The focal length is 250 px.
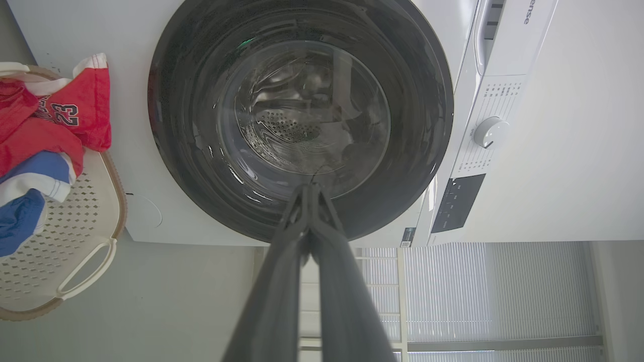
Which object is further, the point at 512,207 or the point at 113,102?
the point at 512,207

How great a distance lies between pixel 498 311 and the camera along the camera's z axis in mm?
1449

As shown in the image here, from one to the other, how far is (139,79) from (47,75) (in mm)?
115

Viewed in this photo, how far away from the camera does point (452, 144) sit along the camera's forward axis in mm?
456

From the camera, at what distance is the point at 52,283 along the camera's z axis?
34.0 centimetres

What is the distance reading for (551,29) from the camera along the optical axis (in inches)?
14.03

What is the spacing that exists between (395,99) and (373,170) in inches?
5.41

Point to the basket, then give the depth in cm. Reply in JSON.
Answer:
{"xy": [76, 227], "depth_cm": 42.7}

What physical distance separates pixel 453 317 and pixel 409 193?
1520mm

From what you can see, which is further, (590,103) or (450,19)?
(590,103)

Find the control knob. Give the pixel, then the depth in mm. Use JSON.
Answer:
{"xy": [489, 131], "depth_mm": 436}

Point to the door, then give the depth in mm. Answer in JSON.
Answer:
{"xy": [302, 115], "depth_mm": 468}

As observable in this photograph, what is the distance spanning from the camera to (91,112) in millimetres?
365

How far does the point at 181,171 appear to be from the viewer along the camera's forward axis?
0.439m

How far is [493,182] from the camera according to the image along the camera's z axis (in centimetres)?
52.4

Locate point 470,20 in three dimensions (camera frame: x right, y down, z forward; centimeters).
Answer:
(21.9, -22.6, 34.7)

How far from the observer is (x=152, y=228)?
0.595 meters

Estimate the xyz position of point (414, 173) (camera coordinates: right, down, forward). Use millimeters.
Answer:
(171, -3, 442)

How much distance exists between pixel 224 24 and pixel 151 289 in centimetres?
77.6

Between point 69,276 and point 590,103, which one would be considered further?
point 590,103
